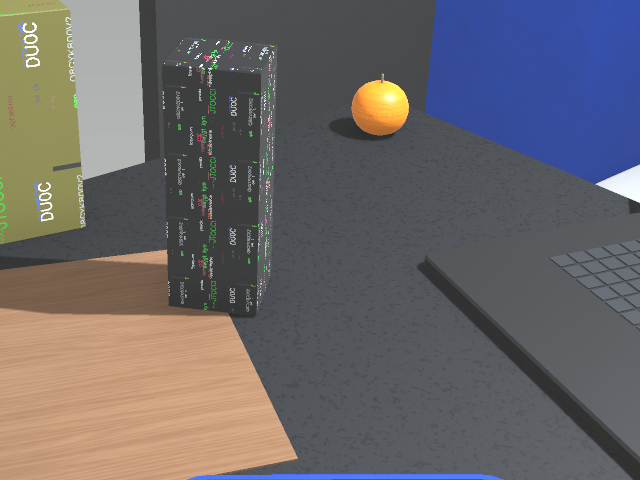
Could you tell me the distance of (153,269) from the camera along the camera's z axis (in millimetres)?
852

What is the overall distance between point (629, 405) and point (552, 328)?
0.099 metres

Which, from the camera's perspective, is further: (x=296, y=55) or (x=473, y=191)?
(x=296, y=55)

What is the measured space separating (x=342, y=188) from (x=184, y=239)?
0.893 feet

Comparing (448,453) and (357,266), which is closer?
(448,453)

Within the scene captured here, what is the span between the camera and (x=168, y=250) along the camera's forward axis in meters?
0.779

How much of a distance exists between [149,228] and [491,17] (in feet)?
6.045

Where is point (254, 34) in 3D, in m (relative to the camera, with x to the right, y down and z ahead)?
(-0.135, -0.422, 2.098)

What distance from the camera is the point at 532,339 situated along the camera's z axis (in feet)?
2.518

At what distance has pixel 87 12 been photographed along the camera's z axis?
376.3 cm

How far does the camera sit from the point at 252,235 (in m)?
0.763

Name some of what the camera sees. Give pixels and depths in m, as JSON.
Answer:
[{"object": "box", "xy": [219, 172], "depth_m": 0.742}]

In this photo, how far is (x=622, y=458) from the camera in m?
0.671

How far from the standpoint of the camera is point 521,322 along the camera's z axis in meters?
0.787

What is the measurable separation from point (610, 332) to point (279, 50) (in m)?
1.491

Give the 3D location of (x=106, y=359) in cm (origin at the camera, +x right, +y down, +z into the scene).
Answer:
(-15.4, 8.6, 73.8)

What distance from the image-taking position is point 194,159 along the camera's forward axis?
73.9 cm

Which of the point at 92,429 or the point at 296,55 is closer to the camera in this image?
the point at 92,429
